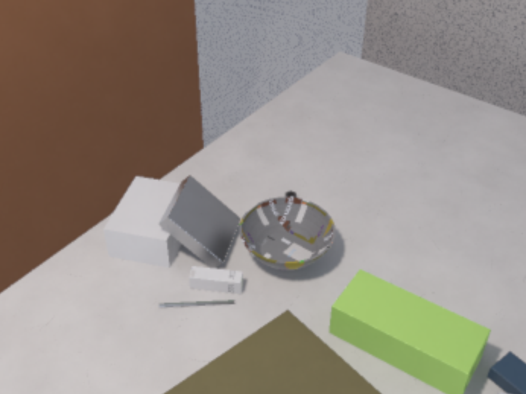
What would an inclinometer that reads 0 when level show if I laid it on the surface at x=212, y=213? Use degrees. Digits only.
42
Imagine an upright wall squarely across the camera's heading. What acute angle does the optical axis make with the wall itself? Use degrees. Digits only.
49
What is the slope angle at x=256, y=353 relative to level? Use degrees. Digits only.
0
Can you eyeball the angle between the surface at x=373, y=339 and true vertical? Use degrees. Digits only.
0
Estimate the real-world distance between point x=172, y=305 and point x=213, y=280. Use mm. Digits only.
46
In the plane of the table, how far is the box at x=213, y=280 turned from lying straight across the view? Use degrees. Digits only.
8
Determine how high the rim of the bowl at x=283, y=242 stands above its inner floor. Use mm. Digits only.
30
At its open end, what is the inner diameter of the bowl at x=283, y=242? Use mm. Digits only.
93
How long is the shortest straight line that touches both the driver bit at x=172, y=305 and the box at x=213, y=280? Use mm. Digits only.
10
